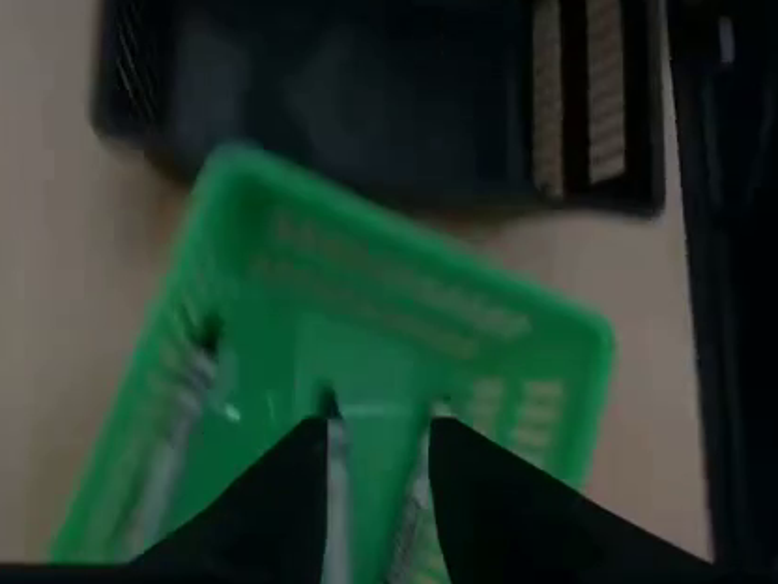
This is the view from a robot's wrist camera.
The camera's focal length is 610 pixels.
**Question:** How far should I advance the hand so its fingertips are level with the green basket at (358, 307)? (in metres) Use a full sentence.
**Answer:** Depth-wise, along the approach, the green basket at (358, 307) lies in front of the fingers by 0.087 metres.

